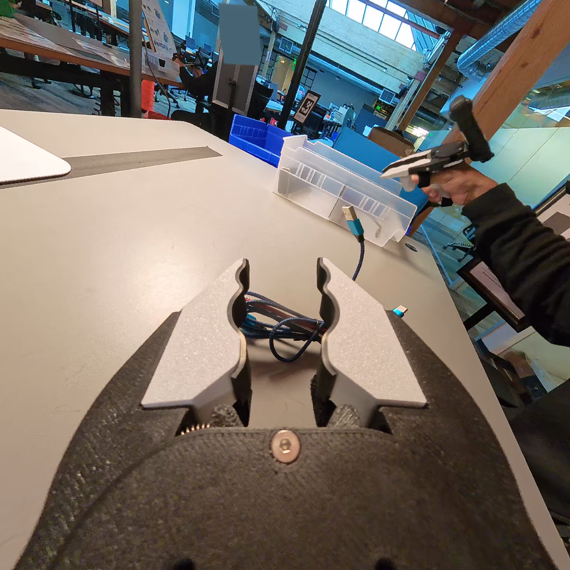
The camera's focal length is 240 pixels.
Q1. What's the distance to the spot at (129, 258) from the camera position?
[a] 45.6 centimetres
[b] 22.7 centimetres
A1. b

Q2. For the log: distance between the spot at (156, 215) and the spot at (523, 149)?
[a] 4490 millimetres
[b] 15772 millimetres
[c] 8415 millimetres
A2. a

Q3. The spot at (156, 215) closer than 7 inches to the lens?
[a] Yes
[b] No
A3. b

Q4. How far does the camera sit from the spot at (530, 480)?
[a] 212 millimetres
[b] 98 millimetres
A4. a

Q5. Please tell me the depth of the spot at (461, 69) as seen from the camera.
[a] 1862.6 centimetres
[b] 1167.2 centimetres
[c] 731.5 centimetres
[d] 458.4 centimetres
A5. d

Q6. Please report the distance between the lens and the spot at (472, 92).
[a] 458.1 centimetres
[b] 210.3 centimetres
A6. a

